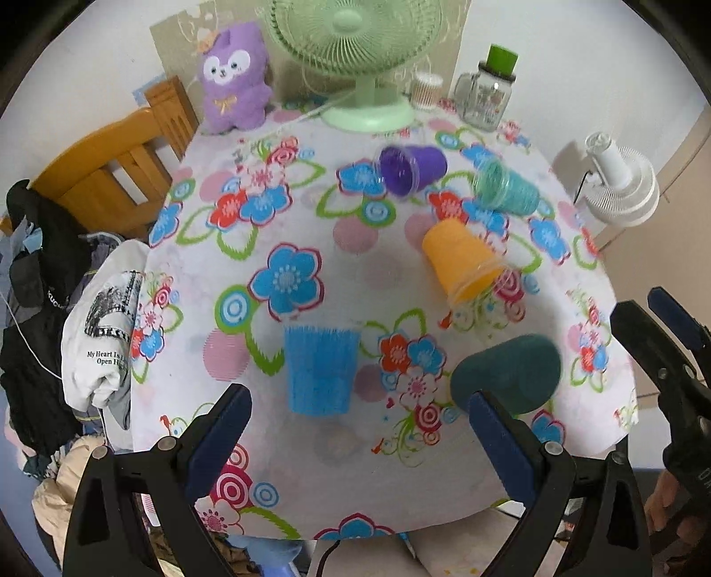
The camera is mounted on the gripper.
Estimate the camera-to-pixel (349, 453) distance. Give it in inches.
Somewhere near 9.3 in.

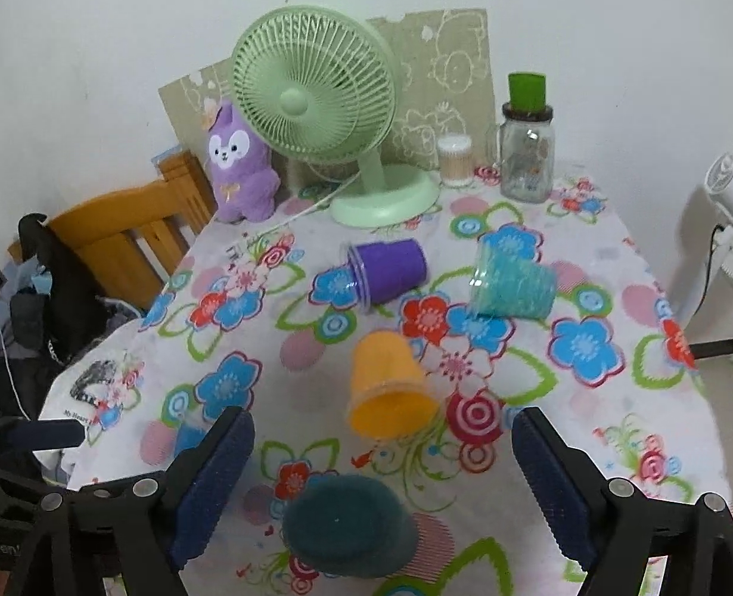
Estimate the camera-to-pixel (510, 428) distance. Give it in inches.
Somewhere near 10.9 in.

